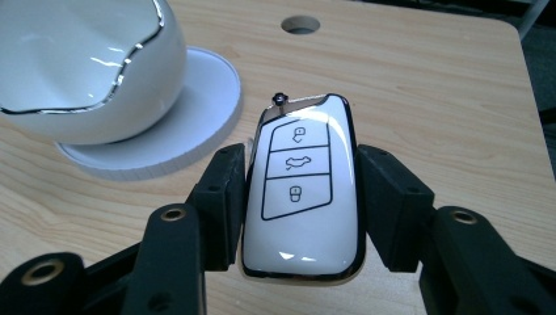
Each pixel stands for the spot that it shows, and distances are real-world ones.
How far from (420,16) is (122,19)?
34.7 centimetres

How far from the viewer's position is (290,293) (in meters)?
0.17

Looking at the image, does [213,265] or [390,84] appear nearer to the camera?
[213,265]

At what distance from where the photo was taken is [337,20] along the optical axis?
14.35 inches

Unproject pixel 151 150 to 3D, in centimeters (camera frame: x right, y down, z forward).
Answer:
(-9.8, -0.5, 22.2)

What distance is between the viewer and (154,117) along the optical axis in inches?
8.24

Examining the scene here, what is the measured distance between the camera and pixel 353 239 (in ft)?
0.28

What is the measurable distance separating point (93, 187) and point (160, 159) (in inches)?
2.29

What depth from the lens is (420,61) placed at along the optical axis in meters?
0.31

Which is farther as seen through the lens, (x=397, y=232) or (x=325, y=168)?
(x=325, y=168)

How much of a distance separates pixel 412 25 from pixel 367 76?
126 millimetres

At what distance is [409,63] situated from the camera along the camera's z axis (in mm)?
304

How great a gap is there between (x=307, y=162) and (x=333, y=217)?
0.076ft

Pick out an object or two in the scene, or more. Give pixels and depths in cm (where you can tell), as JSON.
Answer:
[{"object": "desk", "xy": [425, 99], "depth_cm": 26.9}, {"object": "key fob", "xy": [300, 190], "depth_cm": 9.6}, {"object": "bowl", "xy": [84, 64]}]

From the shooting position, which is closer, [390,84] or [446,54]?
[390,84]

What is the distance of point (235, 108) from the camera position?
0.25m

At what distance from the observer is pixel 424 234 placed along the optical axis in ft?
0.24

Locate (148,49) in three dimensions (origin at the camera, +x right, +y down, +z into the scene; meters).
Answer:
(-0.080, -0.067, 0.176)
